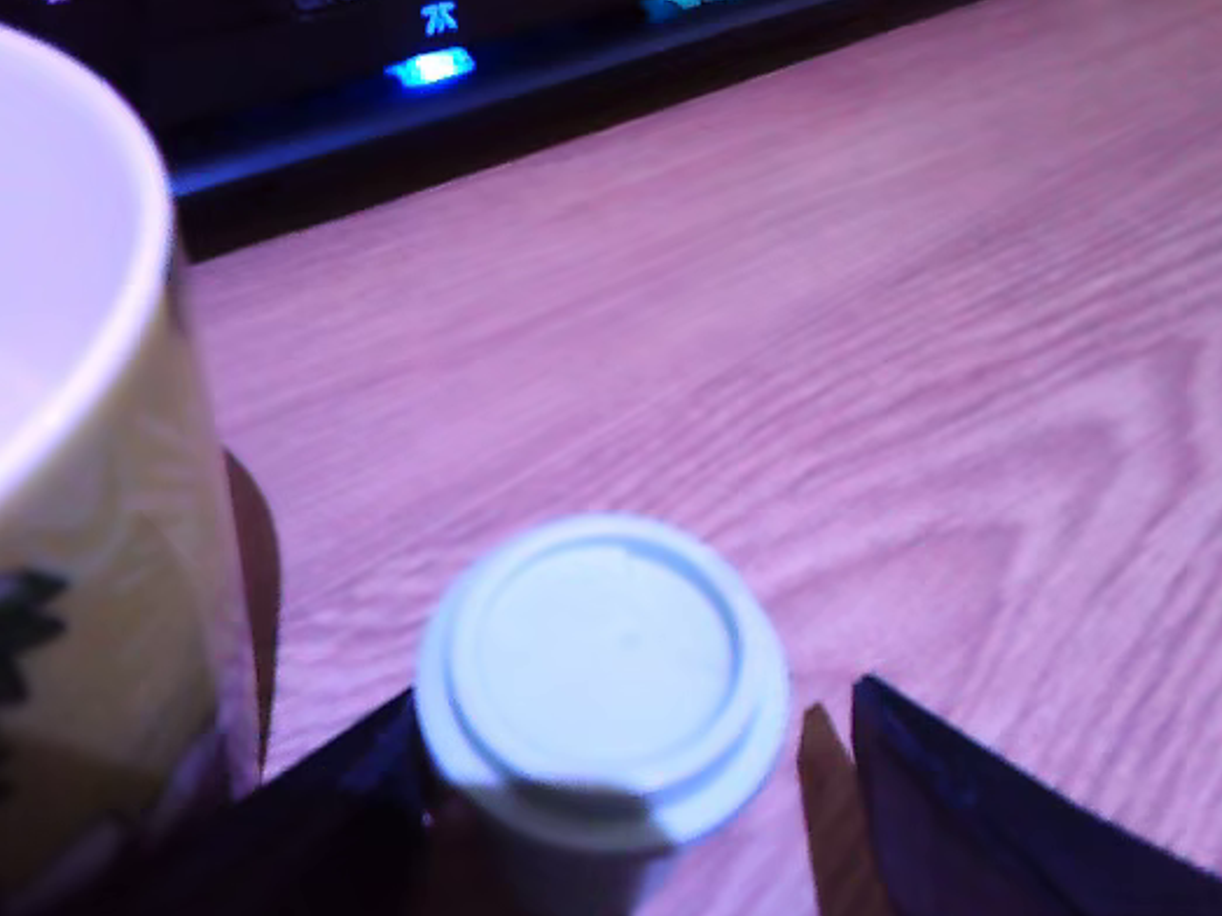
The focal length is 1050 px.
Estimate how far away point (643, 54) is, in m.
0.232
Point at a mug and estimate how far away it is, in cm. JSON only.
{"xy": [52, 695], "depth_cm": 7.4}
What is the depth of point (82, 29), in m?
0.180
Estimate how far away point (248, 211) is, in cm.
21.4
